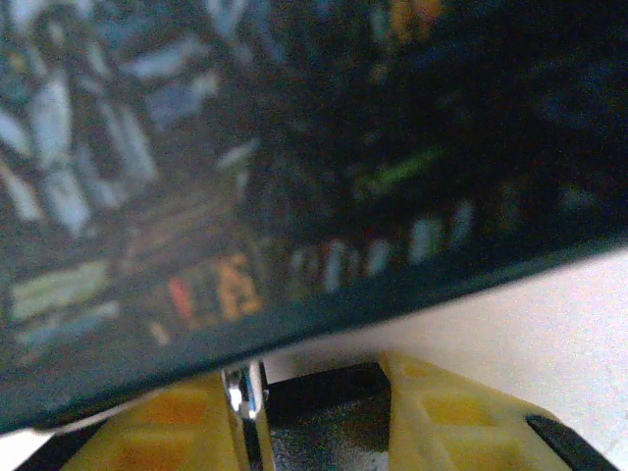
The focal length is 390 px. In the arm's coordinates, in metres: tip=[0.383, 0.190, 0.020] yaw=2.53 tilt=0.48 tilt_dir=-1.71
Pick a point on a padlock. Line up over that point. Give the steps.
Padlock: at (245, 407)
Going straight down, the gripper lands at: (317, 373)
Gap right in the image ≈ -0.007 m
Gap up in the image ≈ 0.005 m (as if seen from straight overhead; perspective puts the point's pixel below the landing spot)
Image right, in the arm's axes = (cos(yaw), sin(yaw)) = (cos(2.53), sin(2.53)) = (-0.819, 0.574)
Image up, in the arm's axes = (-sin(yaw), cos(yaw)) = (-0.574, -0.819)
Move = gap right * image right + gap up * image up = -0.007 * (-0.819, 0.574) + 0.005 * (-0.574, -0.819) = (0.003, -0.008) m
Target = tip + move = (0.383, 0.190) + (0.003, -0.008) = (0.386, 0.182) m
Length of the move = sqrt(0.003^2 + (-0.008)^2) = 0.009 m
Lined up already (within 0.02 m)? 0.009 < 0.02, so yes
